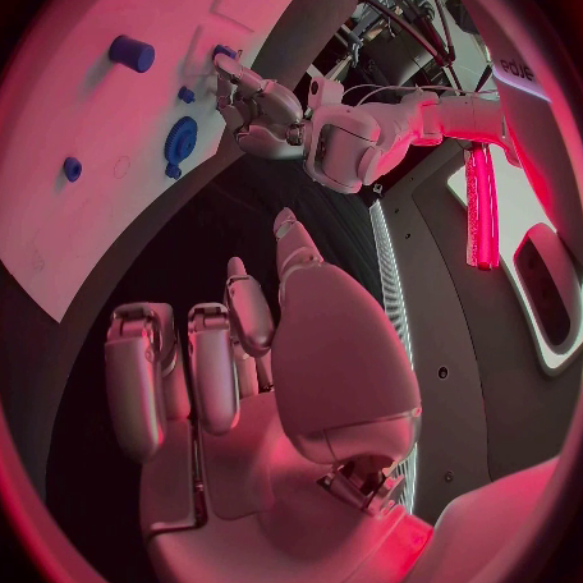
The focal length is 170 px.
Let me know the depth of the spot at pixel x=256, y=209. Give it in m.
0.83 m
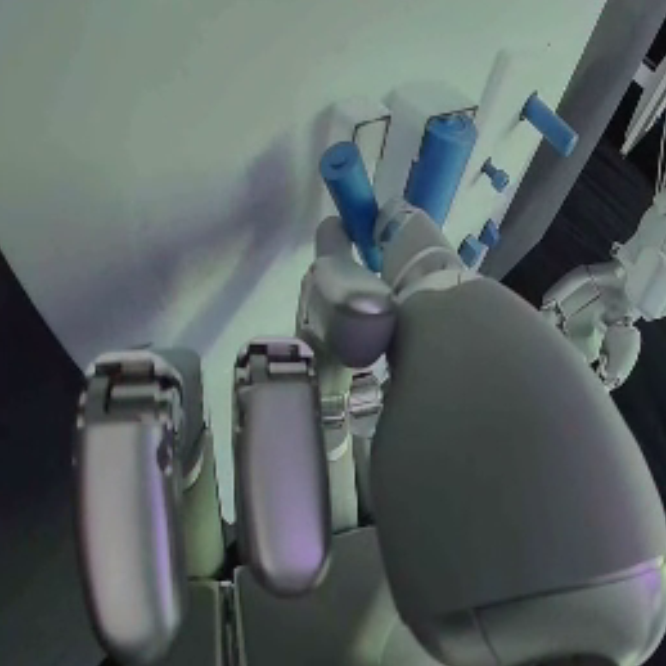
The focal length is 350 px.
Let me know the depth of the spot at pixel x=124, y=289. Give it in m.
0.11 m
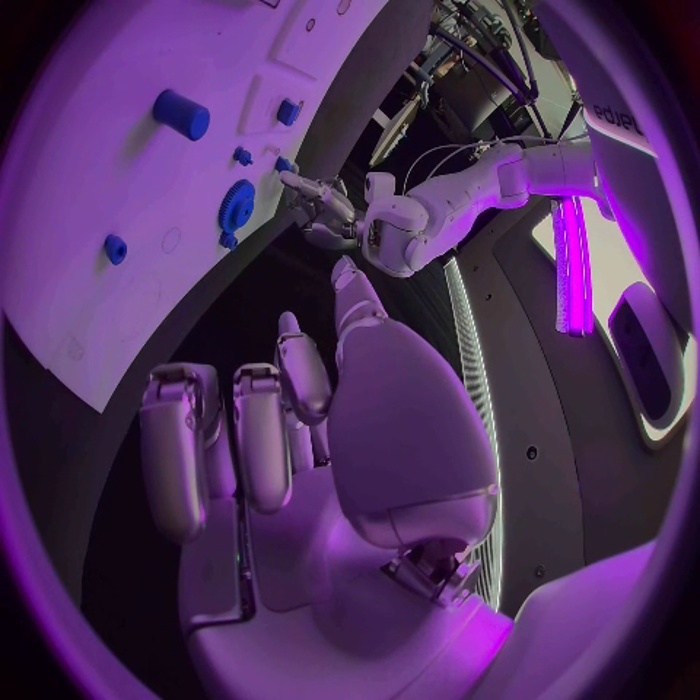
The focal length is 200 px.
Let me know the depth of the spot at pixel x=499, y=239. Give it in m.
1.89 m
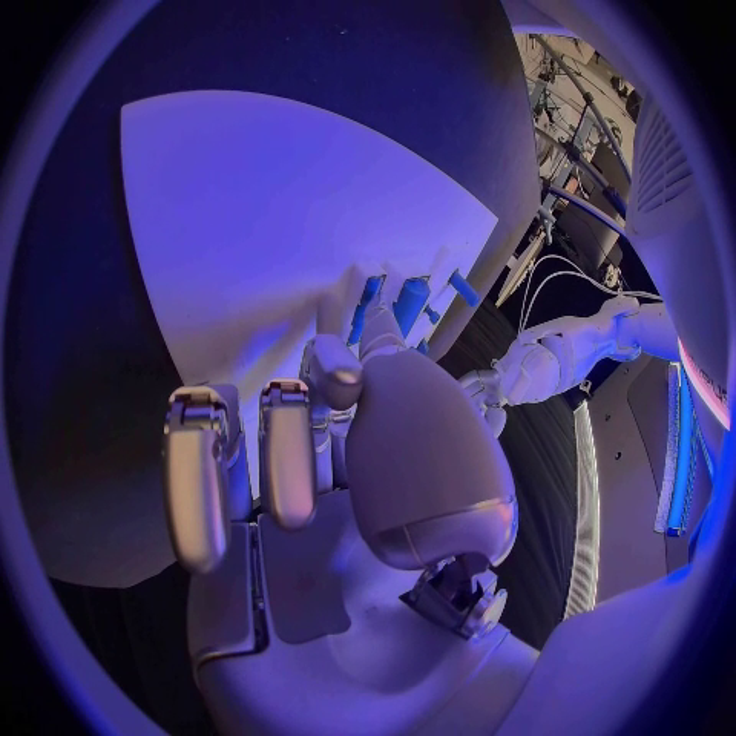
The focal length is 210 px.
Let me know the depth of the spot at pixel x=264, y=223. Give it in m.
0.07 m
